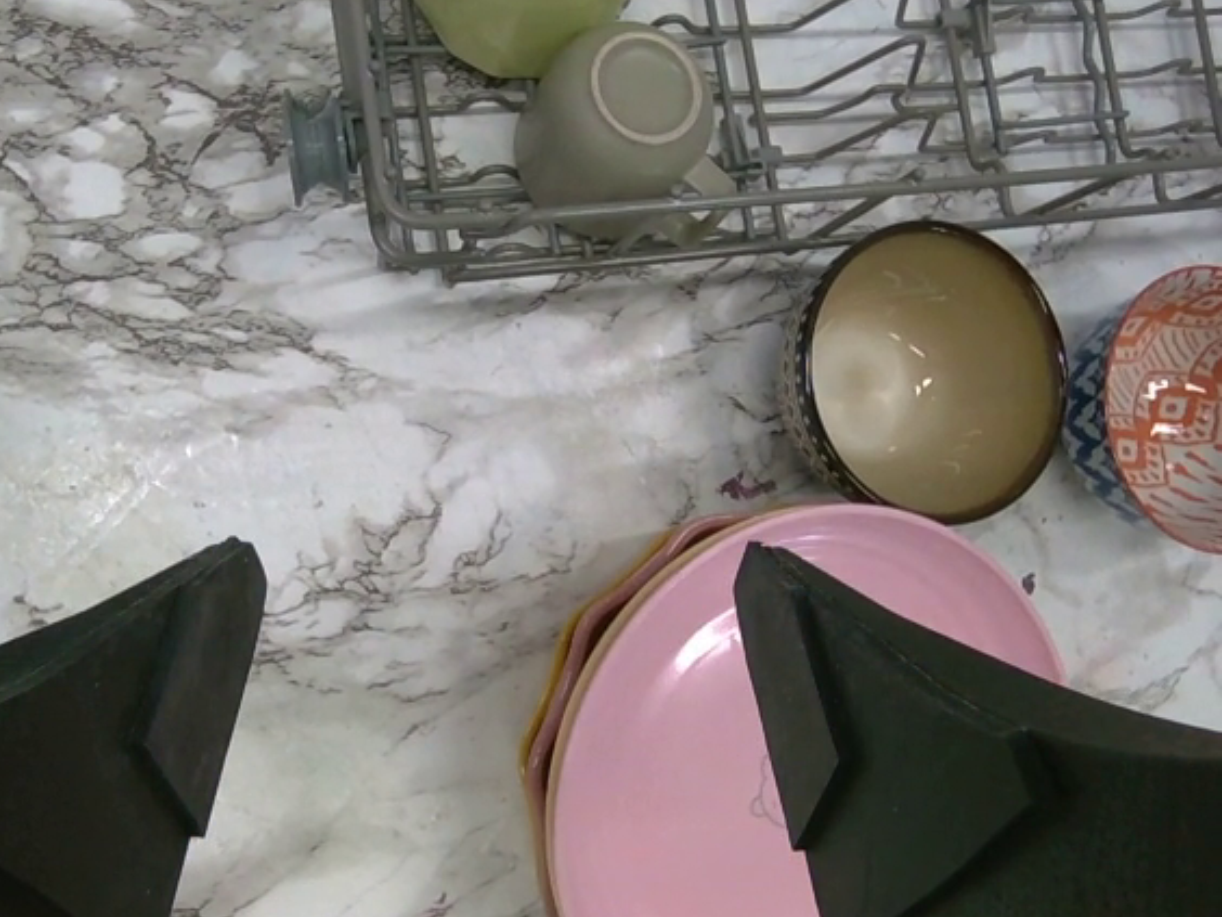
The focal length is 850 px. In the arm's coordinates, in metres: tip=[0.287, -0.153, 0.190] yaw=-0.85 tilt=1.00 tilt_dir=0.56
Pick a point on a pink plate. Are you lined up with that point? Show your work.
Pink plate: at (681, 872)
Where the gripper would land if lowered straight down: (408, 558)
Error right in the picture ≈ 0.090 m
Error up in the picture ≈ -0.107 m
Picture right, in the arm's axes = (cos(yaw), sin(yaw)) = (cos(-0.85), sin(-0.85)) = (0.660, -0.751)
Picture up, in the arm's axes = (-sin(yaw), cos(yaw)) = (0.751, 0.660)
Move = error right × picture right + error up × picture up = 0.090 × (0.660, -0.751) + (-0.107) × (0.751, 0.660) = (-0.021, -0.138) m
New position = tip + move = (0.287, -0.153) + (-0.021, -0.138) = (0.266, -0.291) m
Length of the move = √((-0.021)² + (-0.138)²) = 0.140 m
Lined up (within 0.02 m)? 0.140 ≥ 0.02, so no
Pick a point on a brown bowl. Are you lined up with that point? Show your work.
Brown bowl: at (926, 367)
Where the gripper would land if lowered straight down: (408, 558)
Error right in the picture ≈ 0.214 m
Error up in the picture ≈ 0.078 m
Picture right, in the arm's axes = (cos(yaw), sin(yaw)) = (cos(-0.85), sin(-0.85)) = (0.660, -0.751)
Picture up, in the arm's axes = (-sin(yaw), cos(yaw)) = (0.751, 0.660)
Move = error right × picture right + error up × picture up = 0.214 × (0.660, -0.751) + 0.078 × (0.751, 0.660) = (0.200, -0.109) m
New position = tip + move = (0.287, -0.153) + (0.200, -0.109) = (0.487, -0.262) m
Length of the move = √(0.200² + (-0.109)²) = 0.228 m
Lined up (within 0.02 m)? 0.228 ≥ 0.02, so no
